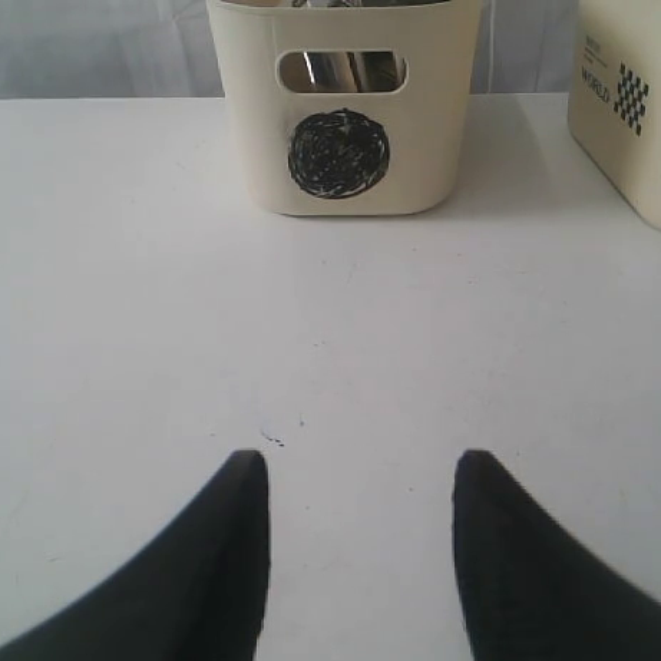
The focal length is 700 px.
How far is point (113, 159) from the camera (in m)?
0.590
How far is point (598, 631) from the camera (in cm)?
6.8
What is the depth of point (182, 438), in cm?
33.4
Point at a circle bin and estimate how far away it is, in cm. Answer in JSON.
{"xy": [323, 154], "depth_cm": 46.1}
